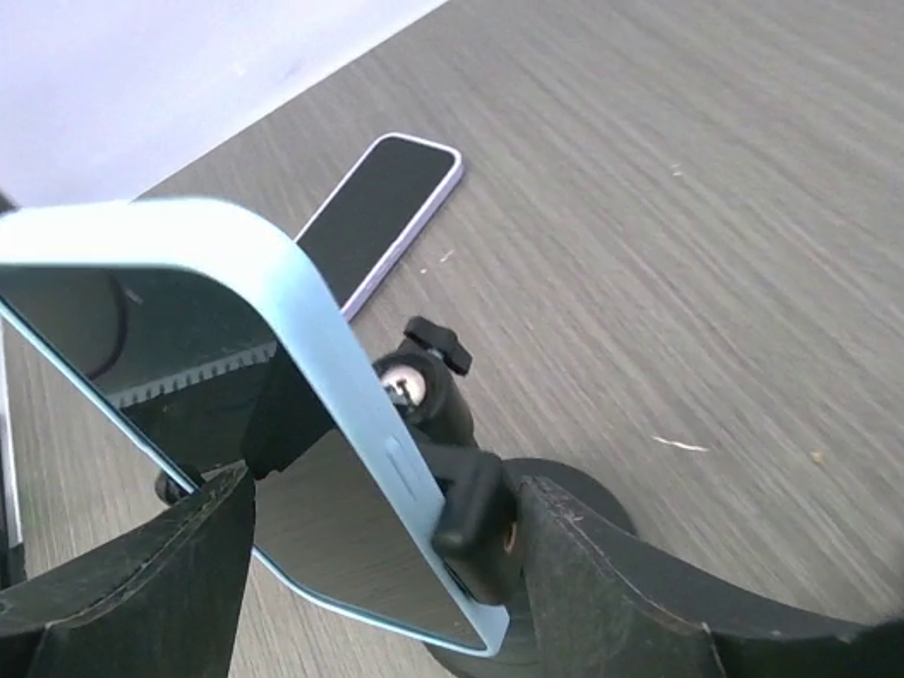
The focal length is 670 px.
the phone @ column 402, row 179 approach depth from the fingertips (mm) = 330
